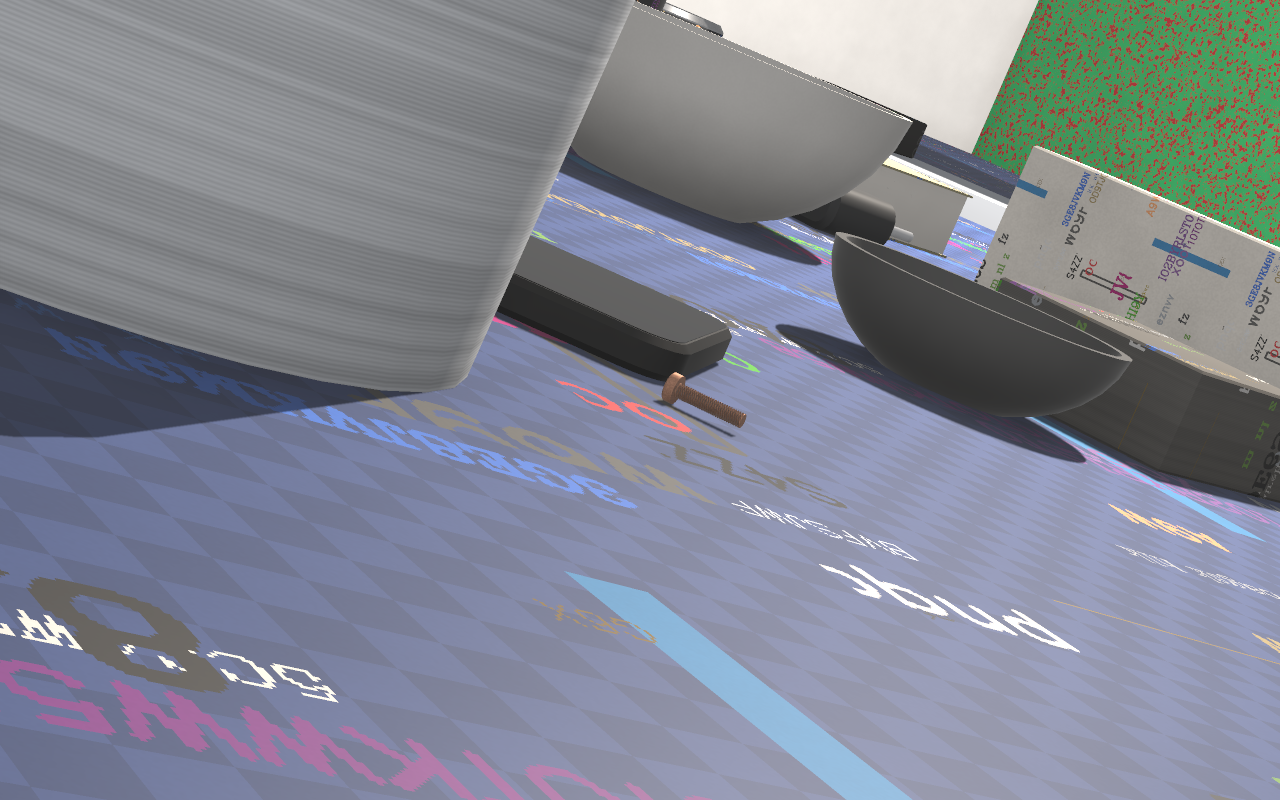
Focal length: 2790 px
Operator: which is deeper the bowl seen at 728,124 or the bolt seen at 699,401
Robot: The bowl.
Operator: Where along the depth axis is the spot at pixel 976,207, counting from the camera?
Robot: 183 cm.
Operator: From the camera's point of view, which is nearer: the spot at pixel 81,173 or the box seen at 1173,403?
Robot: The spot at pixel 81,173.
